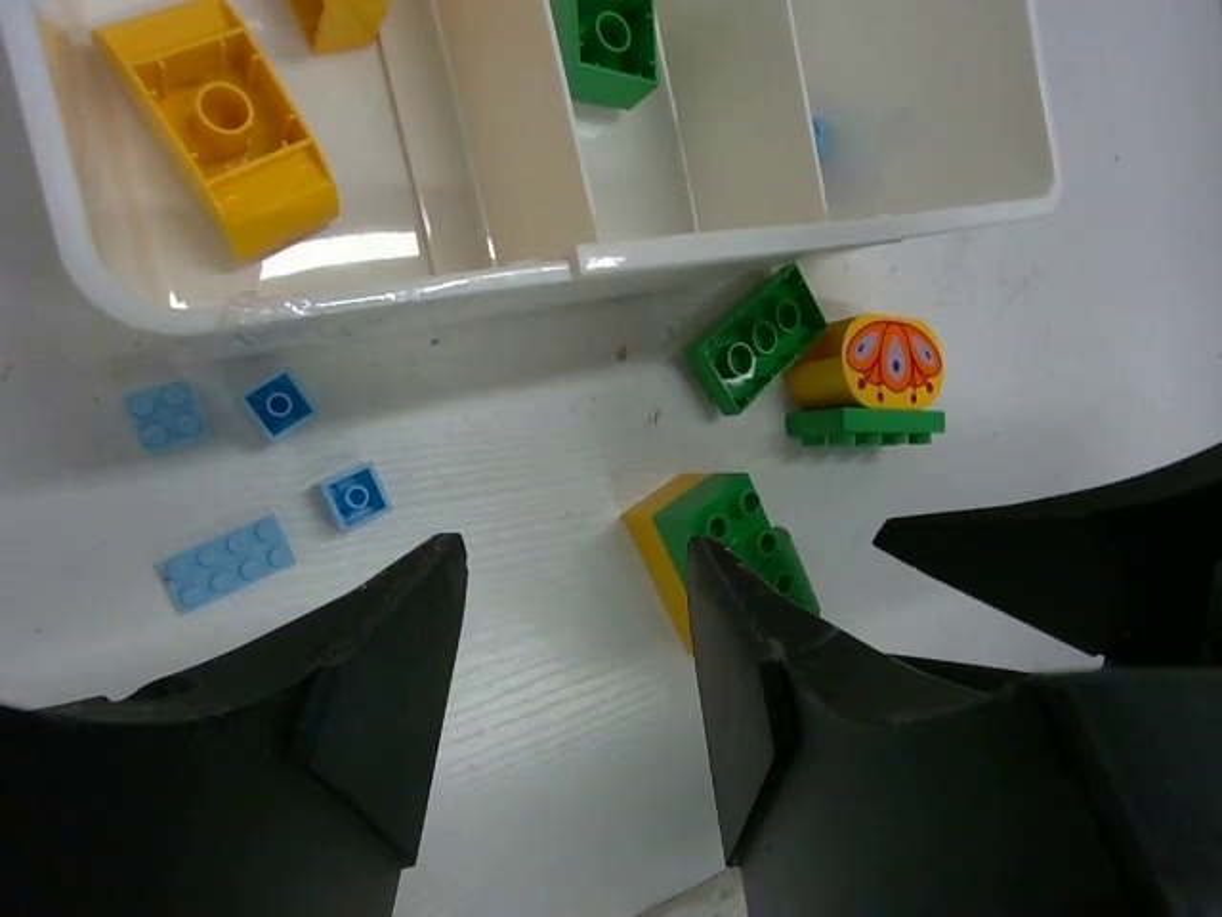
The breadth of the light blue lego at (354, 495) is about 1.6 cm.
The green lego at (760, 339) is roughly 3.2 cm across.
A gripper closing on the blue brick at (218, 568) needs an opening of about 1.5 cm.
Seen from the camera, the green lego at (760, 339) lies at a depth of 30.1 cm.
